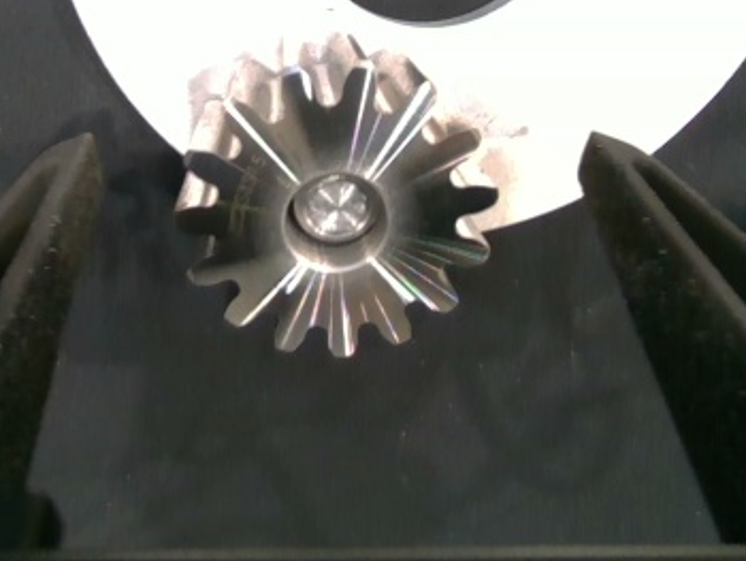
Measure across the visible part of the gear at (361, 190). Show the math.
Real size: about 4.2 cm
Edges: (191, 231), (454, 169)
Size in the image = sqrt((454 - 191)^2 + (231 - 169)^2) = 270 px
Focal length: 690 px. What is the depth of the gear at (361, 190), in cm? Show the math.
Distance from the camera = focal length * real size / size in the image = 690 * 4.2 / 270 = 10.7 cm
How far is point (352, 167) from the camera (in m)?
0.108
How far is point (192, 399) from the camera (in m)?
0.168
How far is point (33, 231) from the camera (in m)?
0.100
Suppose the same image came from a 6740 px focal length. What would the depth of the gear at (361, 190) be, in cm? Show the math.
Distance from the camera = focal length * real size / size in the image = 6740 * 4.2 / 270 = 104.8 cm
